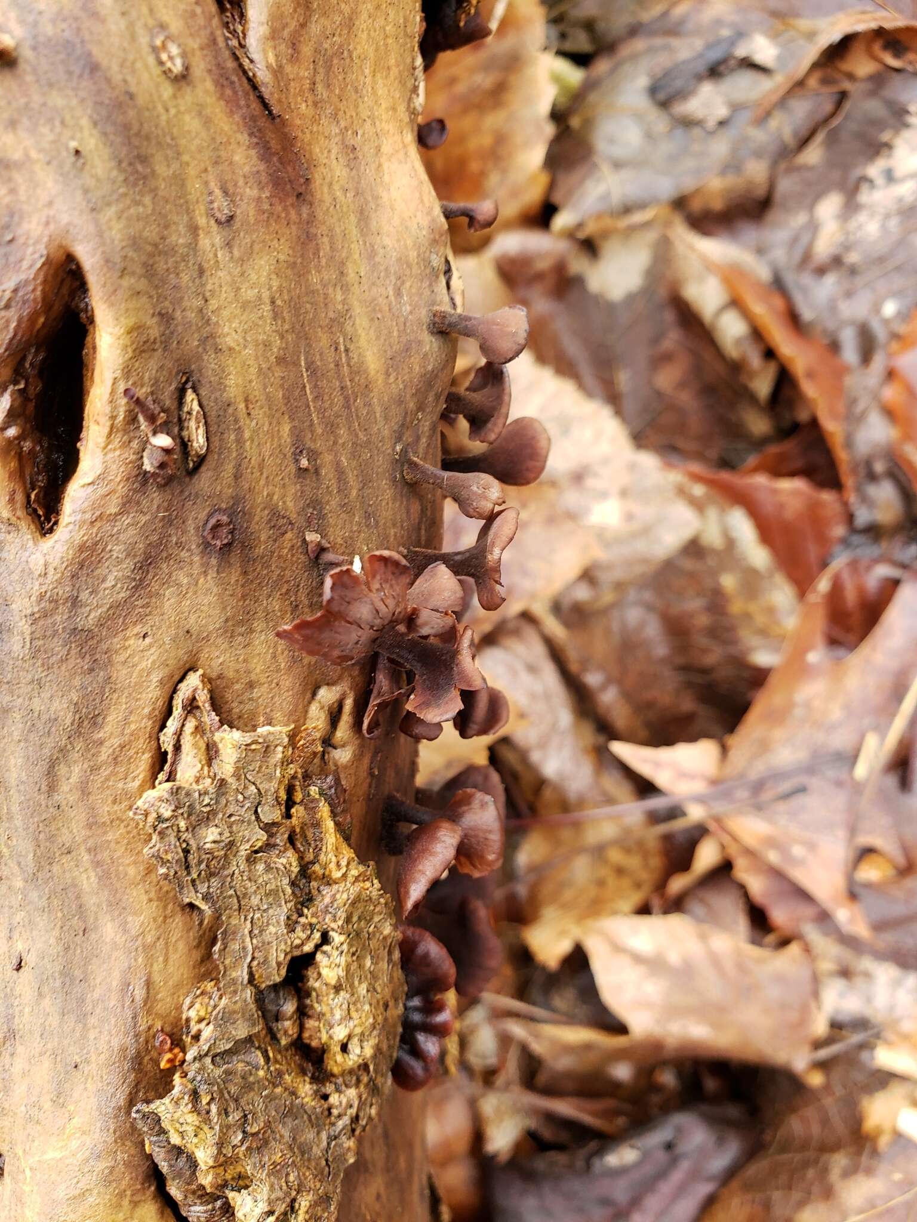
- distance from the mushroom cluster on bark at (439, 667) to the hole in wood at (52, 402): 6 centimeters
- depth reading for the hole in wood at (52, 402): 18 centimeters
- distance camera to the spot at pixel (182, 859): 18 centimeters
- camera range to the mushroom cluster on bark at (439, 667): 18 centimeters
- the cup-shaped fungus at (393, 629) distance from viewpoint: 18 centimeters
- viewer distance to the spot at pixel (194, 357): 18 centimeters
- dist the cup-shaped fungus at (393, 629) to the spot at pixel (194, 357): 4 centimeters
